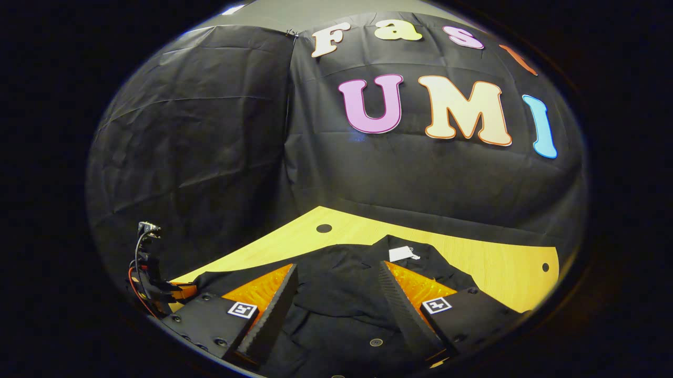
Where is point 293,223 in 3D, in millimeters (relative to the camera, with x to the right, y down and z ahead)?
(-142, 72, 601)

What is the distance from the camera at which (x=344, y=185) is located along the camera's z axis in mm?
838

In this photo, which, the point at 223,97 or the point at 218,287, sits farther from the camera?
the point at 223,97

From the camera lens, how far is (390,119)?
1.944 feet

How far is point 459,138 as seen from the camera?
0.455 metres

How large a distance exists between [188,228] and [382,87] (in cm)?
107.8

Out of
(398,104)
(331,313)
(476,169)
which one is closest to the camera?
(331,313)

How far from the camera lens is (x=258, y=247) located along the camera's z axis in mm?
469

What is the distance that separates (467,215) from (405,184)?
30.0 cm

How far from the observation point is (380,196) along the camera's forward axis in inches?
29.32

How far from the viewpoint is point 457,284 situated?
0.850 ft

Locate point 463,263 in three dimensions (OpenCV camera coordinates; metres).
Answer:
(0.319, 0.162, 0.311)

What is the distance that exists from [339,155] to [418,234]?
0.541 m

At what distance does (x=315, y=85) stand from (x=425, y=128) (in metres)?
0.624

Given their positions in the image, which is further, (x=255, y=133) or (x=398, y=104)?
(x=255, y=133)

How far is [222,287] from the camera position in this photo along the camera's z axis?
0.299m

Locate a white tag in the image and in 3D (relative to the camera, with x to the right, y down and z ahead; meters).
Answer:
(402, 254), at (0.176, 0.141, 0.399)

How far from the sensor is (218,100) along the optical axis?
1.665ft
